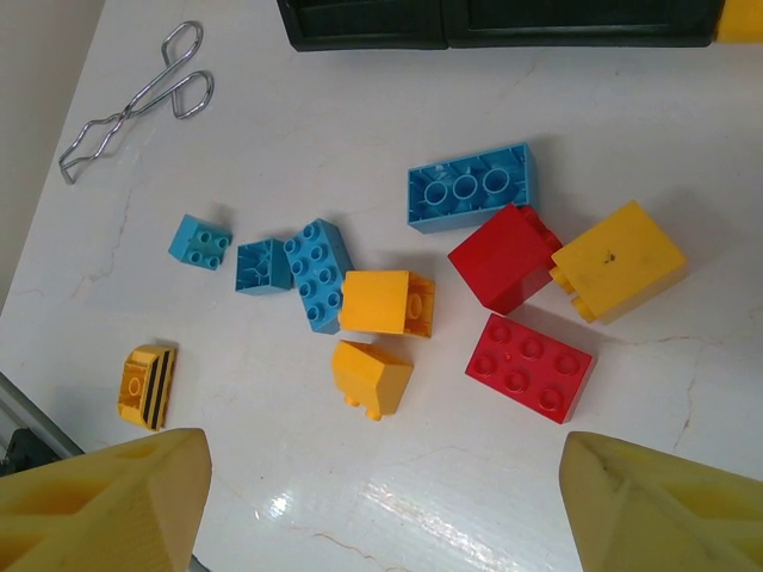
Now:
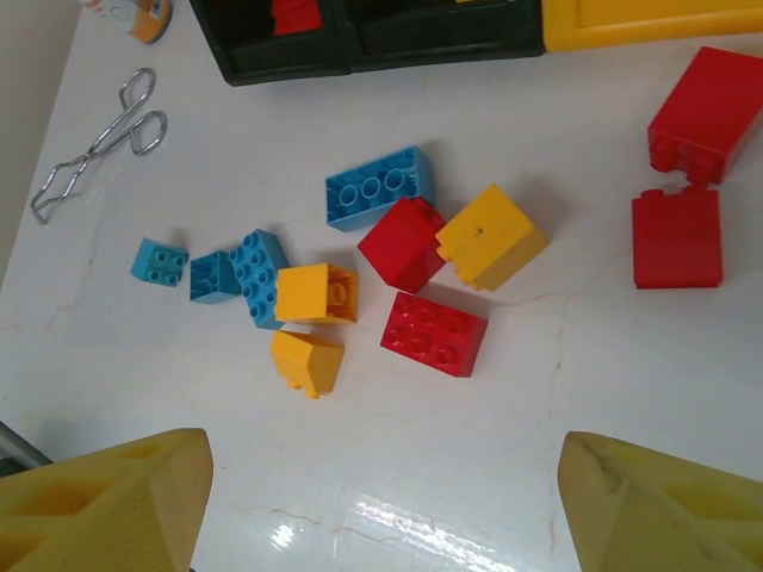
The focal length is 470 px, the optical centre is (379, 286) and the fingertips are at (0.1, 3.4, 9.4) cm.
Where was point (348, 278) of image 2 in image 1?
[425, 287]
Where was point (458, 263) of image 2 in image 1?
[578, 293]
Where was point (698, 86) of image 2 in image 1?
out of view
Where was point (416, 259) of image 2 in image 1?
[521, 279]
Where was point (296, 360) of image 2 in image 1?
[363, 379]
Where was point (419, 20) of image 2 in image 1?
out of view
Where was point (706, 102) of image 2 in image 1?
out of view
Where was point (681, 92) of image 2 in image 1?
out of view
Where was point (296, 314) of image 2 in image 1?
[366, 325]
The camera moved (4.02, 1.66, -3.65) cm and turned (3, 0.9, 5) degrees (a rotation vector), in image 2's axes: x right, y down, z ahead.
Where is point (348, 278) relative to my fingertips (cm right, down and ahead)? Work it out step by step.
Match in image 1: (425, 287)
Lens distortion: small
With the camera's turn undone = (425, 287) rotated by (-3, -0.9, -5) degrees = (419, 308)
Parallax in x = 419 - 348 = 71 px
Pixels from centre = 419 - 379 = 40 px
Depth = (focal length × move right - pixels from centre × move ahead) / parallax = (470 × 4.02 - 40 × (-3.65)) / 71 = (1889.4 - (-146)) / 71 = 2035.4 / 71 = 28.7 cm
Right of the camera = (x - centre x) × depth / focal length = (348 - 379) × 28.7 / 470 = -1.9 cm
Down from the camera = (y - centre y) × depth / focal length = (278 - 286) × 28.7 / 470 = -0.5 cm
Offset = (right, down, depth) - fingertips = (-1.9, -0.5, 28.7) - (0.1, 3.4, 9.4) = (-2.0, -3.9, 19.3) cm
Between the fingers? no
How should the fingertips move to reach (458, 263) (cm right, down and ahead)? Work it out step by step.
Match in image 1: (578, 293)
Lens distortion: small
With the camera's turn undone = (578, 293) rotated by (-3, -0.9, -5) degrees = (571, 301)
Parallax in x = 571 - 458 = 113 px
Pixels from centre = 571 - 379 = 192 px
Depth = (focal length × move right - pixels from centre × move ahead) / parallax = (470 × 4.02 - 192 × (-3.65)) / 113 = (1889.4 - (-700.8)) / 113 = 2590.2 / 113 = 22.9 cm
Right of the camera = (x - centre x) × depth / focal length = (458 - 379) × 22.9 / 470 = 3.8 cm
Down from the camera = (y - centre y) × depth / focal length = (263 - 286) × 22.9 / 470 = -1.1 cm
Offset = (right, down, depth) - fingertips = (3.8, -1.1, 22.9) - (0.1, 3.4, 9.4) = (3.7, -4.5, 13.5) cm
Between the fingers? no
